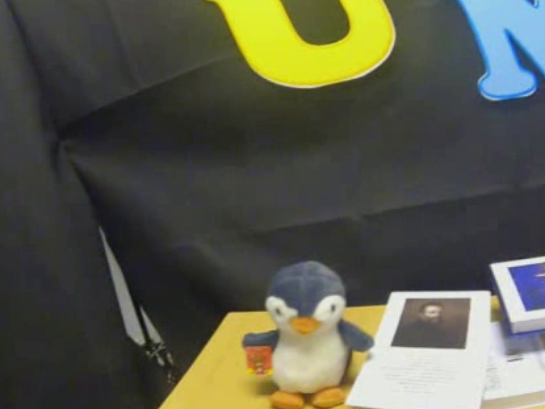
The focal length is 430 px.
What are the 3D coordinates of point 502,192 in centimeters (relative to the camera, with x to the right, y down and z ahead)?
(45.1, -4.6, 75.0)

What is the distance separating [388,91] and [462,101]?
0.14 metres

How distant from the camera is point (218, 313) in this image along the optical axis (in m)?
1.03

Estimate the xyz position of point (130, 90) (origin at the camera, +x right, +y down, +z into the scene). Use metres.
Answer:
(-0.293, -0.299, 0.890)

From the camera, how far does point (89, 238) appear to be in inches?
38.32

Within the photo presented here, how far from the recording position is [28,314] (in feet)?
2.49

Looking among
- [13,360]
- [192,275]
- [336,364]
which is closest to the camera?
[336,364]

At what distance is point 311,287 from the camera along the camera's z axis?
1.755ft

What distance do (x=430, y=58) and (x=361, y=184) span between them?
1.032ft

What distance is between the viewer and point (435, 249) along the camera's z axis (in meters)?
0.83

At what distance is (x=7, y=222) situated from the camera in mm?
749

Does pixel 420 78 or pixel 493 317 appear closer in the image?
pixel 493 317

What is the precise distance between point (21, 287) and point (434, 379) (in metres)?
0.78

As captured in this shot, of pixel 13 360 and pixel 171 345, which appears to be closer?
pixel 13 360

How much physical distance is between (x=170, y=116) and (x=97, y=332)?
24.10 inches

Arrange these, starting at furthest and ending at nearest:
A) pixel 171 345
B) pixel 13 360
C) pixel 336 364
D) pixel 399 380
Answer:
pixel 171 345, pixel 13 360, pixel 336 364, pixel 399 380

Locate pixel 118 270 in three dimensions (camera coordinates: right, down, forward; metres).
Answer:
(-0.409, 0.199, 1.087)

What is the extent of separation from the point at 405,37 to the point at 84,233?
2.823 feet

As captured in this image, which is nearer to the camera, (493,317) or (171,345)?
(493,317)

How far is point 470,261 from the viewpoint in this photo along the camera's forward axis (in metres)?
0.81

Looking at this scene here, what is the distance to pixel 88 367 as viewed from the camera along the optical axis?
0.88 meters

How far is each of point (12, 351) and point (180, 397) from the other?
0.38 m

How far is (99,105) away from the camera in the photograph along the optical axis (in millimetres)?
923
